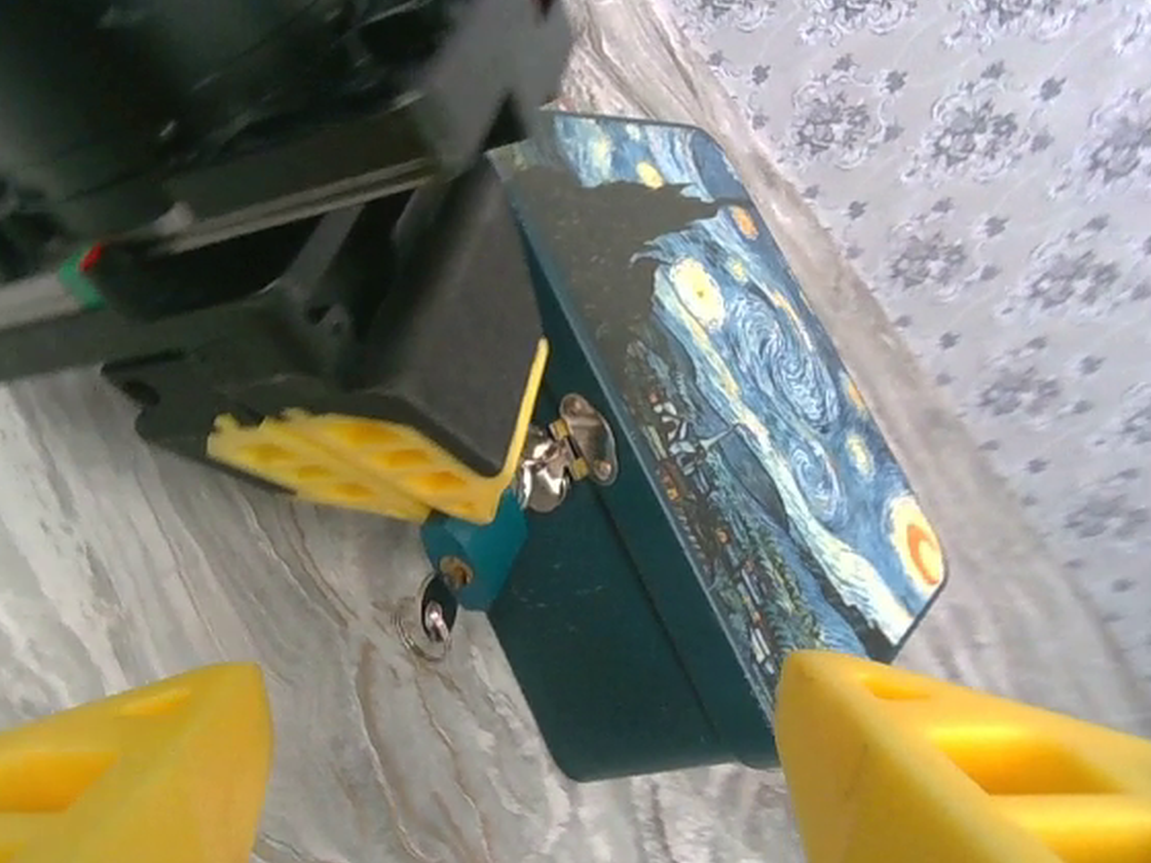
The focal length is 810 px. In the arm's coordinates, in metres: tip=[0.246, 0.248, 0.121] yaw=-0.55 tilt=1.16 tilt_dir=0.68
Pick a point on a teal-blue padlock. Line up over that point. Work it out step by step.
Teal-blue padlock: at (481, 545)
Spot straight below the gripper: (209, 806)
Gap right in the image ~ 0.031 m
Gap up in the image ~ 0.046 m
Image right, in the arm's axes = (cos(yaw), sin(yaw)) = (cos(-0.55), sin(-0.55)) = (0.853, -0.523)
Image up, in the arm's axes = (-sin(yaw), cos(yaw)) = (0.523, 0.853)
Move = gap right * image right + gap up * image up = 0.031 * (0.853, -0.523) + 0.046 * (0.523, 0.853) = (0.051, 0.023) m
Target = tip + move = (0.246, 0.248) + (0.051, 0.023) = (0.297, 0.271) m
Length of the move = sqrt(0.051**2 + 0.023**2) = 0.056 m
Already lined up (within 0.02 m)? 0.056 >= 0.02, so no
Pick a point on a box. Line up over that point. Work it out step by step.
Box: at (759, 411)
Spot straight below the gripper: (209, 806)
Gap right in the image ~ 0.108 m
Gap up in the image ~ 0.098 m
Image right, in the arm's axes = (cos(yaw), sin(yaw)) = (cos(-0.55), sin(-0.55)) = (0.853, -0.523)
Image up, in the arm's axes = (-sin(yaw), cos(yaw)) = (0.523, 0.853)
Move = gap right * image right + gap up * image up = 0.108 * (0.853, -0.523) + 0.098 * (0.523, 0.853) = (0.143, 0.027) m
Target = tip + move = (0.246, 0.248) + (0.143, 0.027) = (0.389, 0.275) m
Length of the move = sqrt(0.143**2 + 0.027**2) = 0.146 m
Already lined up (within 0.02 m)? 0.146 >= 0.02, so no
